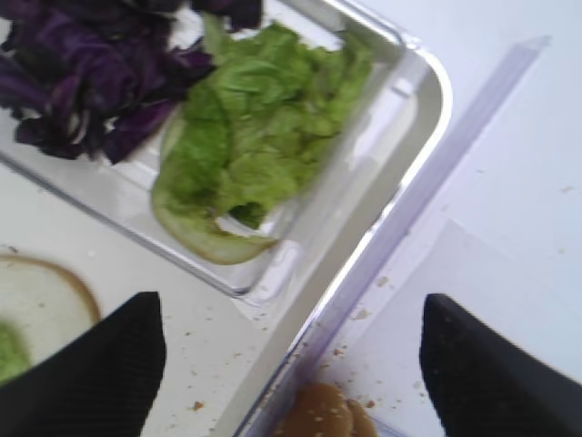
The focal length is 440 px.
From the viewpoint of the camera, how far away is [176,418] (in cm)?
27.9

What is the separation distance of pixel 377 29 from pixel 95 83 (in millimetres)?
138

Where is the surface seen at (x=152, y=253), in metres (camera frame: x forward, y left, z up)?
(0.259, 0.082, -0.028)

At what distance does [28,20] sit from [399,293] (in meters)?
0.23

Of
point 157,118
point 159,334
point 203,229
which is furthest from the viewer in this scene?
point 157,118

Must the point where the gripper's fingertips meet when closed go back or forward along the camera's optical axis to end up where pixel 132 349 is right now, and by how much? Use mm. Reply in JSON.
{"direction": "back", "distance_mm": 21}

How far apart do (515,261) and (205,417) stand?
20.6 centimetres

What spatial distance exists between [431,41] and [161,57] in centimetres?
13.7

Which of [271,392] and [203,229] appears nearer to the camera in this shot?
[203,229]

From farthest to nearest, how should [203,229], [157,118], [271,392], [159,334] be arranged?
[271,392]
[157,118]
[203,229]
[159,334]

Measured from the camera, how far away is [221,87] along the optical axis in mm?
217

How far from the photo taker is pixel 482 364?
8.5 centimetres

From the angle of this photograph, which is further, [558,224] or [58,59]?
[558,224]

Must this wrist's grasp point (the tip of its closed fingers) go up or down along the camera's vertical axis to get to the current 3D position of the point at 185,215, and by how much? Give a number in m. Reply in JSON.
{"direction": "up", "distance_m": 0.028}

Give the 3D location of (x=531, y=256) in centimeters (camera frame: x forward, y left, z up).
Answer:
(24.8, -13.2, -2.9)

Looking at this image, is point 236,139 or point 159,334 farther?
point 236,139

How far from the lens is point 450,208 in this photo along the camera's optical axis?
24.5 cm

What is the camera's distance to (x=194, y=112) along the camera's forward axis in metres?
0.22

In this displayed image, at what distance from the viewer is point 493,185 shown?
242mm

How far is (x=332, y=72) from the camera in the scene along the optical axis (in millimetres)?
221

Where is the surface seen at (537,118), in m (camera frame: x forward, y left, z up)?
(0.233, -0.127, 0.045)

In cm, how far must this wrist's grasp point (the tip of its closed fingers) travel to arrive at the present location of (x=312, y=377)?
16.5

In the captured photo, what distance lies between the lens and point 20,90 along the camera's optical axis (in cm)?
22.5

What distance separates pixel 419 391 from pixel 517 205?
0.403 ft

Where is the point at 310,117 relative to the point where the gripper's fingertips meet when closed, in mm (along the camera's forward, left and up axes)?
(93, -8, 75)

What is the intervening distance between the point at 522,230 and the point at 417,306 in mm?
71

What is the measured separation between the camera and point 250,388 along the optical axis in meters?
0.27
